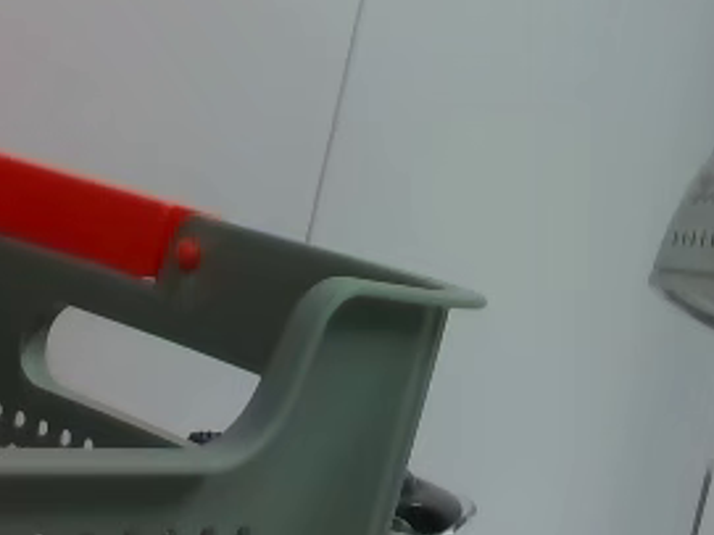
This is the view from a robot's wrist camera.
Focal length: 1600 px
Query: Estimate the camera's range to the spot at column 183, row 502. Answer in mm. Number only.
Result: 303
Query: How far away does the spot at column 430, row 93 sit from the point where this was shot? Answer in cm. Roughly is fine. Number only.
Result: 72
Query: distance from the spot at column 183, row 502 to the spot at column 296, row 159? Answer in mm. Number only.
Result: 375
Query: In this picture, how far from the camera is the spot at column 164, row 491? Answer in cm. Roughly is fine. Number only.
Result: 30
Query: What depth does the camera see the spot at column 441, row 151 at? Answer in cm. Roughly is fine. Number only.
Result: 73
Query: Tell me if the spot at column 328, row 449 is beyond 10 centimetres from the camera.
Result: yes
